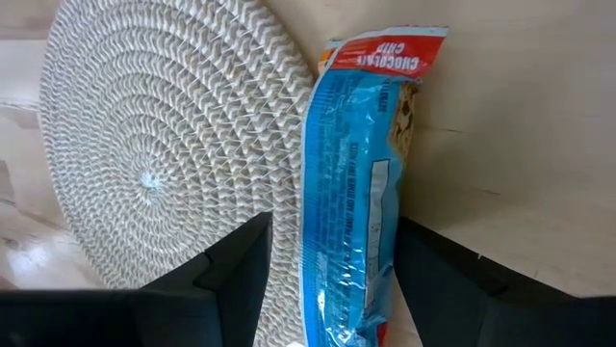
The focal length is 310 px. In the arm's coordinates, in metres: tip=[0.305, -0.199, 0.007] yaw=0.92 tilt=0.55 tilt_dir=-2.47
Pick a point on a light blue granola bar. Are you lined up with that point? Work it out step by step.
Light blue granola bar: pixel (355, 193)
Spot straight below the gripper: (339, 230)
Offset right in the picture ≈ 0.013 m
Offset up in the picture ≈ 0.020 m
Picture right, in the arm's axes = (cos(yaw), sin(yaw)) = (cos(0.92), sin(0.92)) = (0.606, 0.796)
Picture up, in the arm's axes = (-sin(yaw), cos(yaw)) = (-0.796, 0.606)
Move = offset right × picture right + offset up × picture up = 0.013 × (0.606, 0.796) + 0.020 × (-0.796, 0.606) = (-0.008, 0.022) m
Goal = tip + move = (0.305, -0.199) + (-0.008, 0.022) = (0.297, -0.177) m
Length of the move = √((-0.008)² + 0.022²) = 0.023 m
Lined up (within 0.02 m)? 0.023 ≥ 0.02, so no
